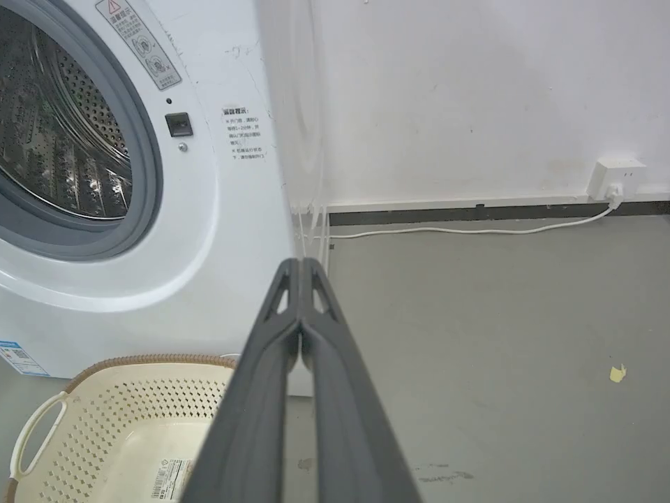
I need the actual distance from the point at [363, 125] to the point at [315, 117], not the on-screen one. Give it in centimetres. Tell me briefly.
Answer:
Looks like 21.5 cm.
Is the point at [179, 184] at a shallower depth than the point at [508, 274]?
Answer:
yep
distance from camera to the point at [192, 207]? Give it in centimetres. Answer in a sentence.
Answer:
The camera is 36.5 cm from the point at [192, 207].
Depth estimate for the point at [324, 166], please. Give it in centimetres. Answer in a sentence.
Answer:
It's roughly 83.7 cm from the lens.
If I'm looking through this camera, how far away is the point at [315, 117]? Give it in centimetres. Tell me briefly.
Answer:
Approximately 63.2 cm.
